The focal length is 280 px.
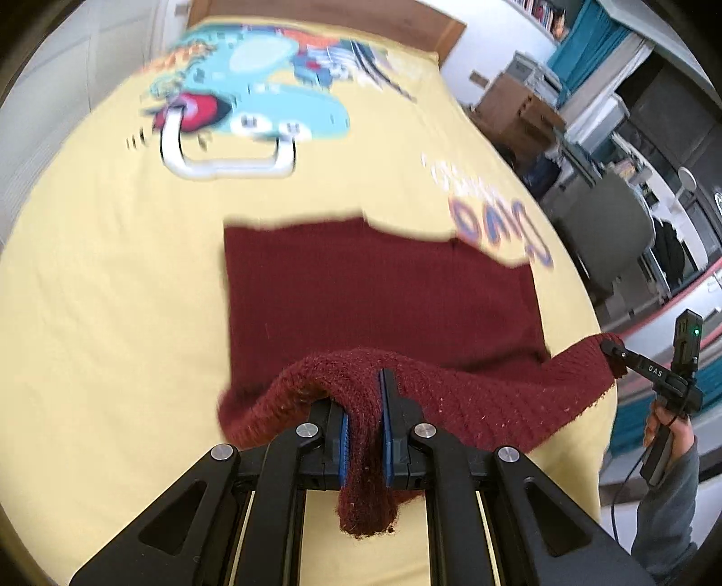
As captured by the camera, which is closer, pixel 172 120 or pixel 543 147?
pixel 172 120

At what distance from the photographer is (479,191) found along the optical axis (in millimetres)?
605

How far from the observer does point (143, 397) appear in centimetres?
19.8

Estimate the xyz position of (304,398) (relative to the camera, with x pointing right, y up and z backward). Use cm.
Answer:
(-2.3, -3.7, -10.1)

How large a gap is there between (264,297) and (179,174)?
26.3cm

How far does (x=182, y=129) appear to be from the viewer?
36.0 centimetres

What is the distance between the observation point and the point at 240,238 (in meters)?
0.298

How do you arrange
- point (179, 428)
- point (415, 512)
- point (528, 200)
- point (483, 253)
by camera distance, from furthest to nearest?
point (528, 200), point (483, 253), point (415, 512), point (179, 428)

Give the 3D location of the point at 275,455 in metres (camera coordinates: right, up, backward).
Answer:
(-0.023, -0.040, -0.062)

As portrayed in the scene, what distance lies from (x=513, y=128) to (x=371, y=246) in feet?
5.703

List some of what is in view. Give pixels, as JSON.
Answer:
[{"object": "bedspread", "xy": [112, 271]}]

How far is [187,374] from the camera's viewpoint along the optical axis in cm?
22.7

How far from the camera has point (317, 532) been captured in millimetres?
198

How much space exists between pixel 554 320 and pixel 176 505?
61.7 cm

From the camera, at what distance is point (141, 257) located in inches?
9.93

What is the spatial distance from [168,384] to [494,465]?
0.277 m

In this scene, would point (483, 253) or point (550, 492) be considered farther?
point (483, 253)

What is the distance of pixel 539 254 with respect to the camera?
577 millimetres
